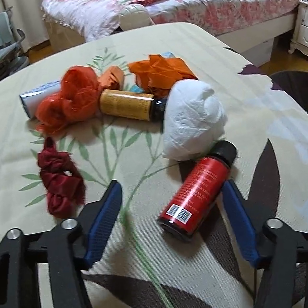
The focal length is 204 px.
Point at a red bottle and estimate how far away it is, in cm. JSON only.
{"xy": [197, 189], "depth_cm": 11.3}
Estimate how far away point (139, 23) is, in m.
0.525
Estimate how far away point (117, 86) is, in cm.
20.7
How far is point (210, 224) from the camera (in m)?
0.119
